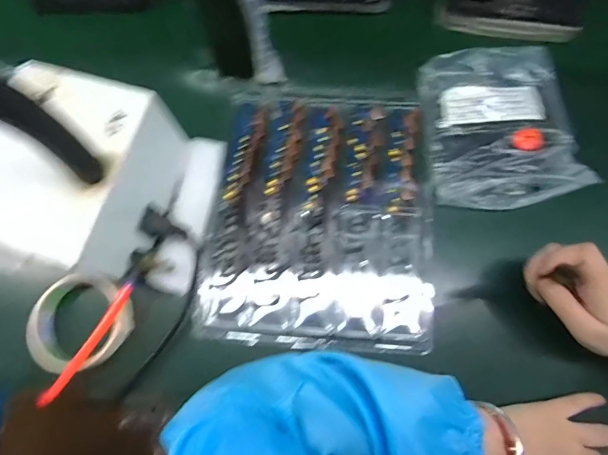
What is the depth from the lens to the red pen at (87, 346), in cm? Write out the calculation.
Edge pixels: (133, 282), (39, 408)
Actual size parallel to the image plane: about 14.4 cm
Apparent size = sqrt((133 - 39)^2 + (408 - 282)^2) = 157 px
Focal length: about 380 px
Distance = focal length * actual size / apparent size = 380 * 14.4 / 157 = 34.9 cm
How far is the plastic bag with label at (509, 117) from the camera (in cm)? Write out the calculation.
Edge pixels: (489, 47), (522, 207)
Actual size parallel to the image plane: about 16.5 cm
Apparent size = sqrt((522 - 489)^2 + (207 - 47)^2) = 163 px
Distance = focal length * actual size / apparent size = 380 * 16.5 / 163 = 38.5 cm
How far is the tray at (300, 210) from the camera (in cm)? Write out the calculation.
Edge pixels: (313, 100), (313, 349)
Actual size parallel to the image plane: about 25.6 cm
Apparent size = 349 - 100 = 249 px
Distance = focal length * actual size / apparent size = 380 * 25.6 / 249 = 39.1 cm
